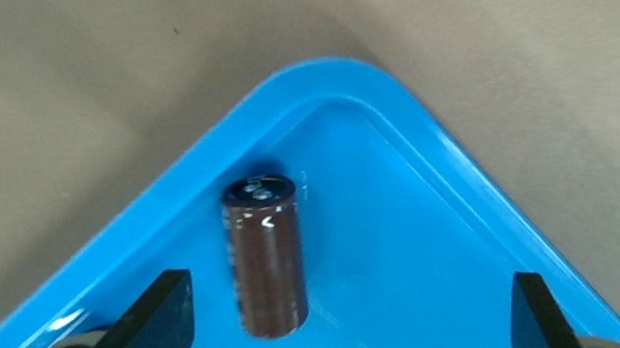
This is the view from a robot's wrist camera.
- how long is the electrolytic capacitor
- 2.5 in
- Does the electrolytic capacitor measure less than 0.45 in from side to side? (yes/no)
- no
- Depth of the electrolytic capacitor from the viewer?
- 8.0 in
